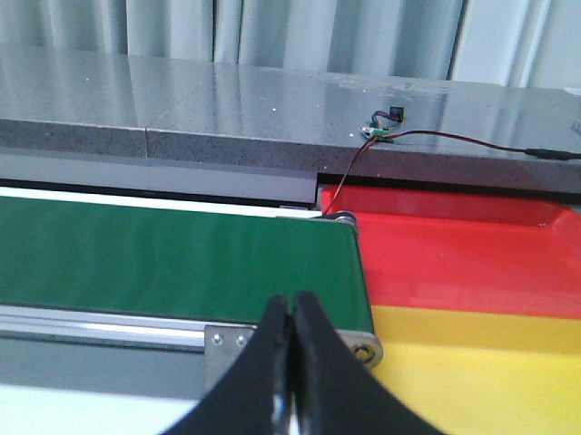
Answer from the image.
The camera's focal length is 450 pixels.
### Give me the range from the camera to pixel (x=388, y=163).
roughly 56.7 cm

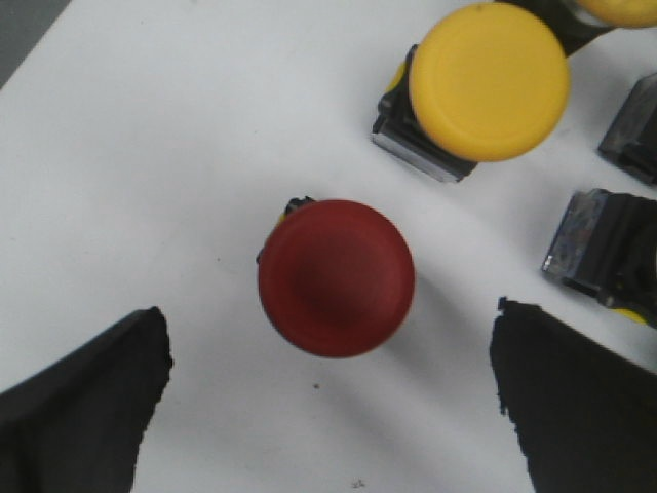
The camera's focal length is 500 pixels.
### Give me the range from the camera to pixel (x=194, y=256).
roughly 19.3 cm

